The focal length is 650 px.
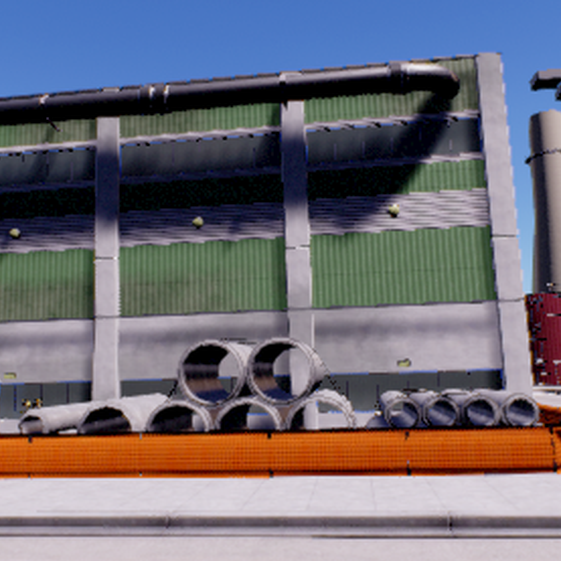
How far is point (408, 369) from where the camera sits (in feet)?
82.4

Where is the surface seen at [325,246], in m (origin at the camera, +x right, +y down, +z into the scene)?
(1.74, -1.43, 26.08)

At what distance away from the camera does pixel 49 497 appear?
1407 centimetres

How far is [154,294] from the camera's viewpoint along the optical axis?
87.2 ft

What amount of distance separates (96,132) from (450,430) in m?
19.8

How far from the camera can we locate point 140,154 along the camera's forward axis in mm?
27616

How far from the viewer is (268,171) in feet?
87.8

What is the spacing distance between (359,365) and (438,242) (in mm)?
5752

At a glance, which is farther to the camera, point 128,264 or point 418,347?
point 128,264

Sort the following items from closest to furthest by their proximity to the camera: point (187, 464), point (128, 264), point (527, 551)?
1. point (527, 551)
2. point (187, 464)
3. point (128, 264)

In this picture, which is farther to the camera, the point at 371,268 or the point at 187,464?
the point at 371,268

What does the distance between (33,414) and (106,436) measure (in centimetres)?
502

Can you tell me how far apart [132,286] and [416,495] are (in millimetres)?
16619

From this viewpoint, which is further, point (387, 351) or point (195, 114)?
point (195, 114)

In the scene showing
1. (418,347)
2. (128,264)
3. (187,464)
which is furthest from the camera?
(128,264)

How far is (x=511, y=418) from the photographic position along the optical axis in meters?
20.8

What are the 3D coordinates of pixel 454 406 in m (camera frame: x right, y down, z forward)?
(4.98, 3.58, 18.96)

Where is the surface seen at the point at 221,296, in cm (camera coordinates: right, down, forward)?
(-243, 61, 2626)

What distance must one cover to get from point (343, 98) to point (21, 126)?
46.7 ft

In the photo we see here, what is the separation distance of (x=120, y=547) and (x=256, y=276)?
53.1ft

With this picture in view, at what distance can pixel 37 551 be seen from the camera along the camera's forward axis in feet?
35.0

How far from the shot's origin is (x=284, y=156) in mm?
26554

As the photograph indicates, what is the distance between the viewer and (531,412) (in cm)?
1905
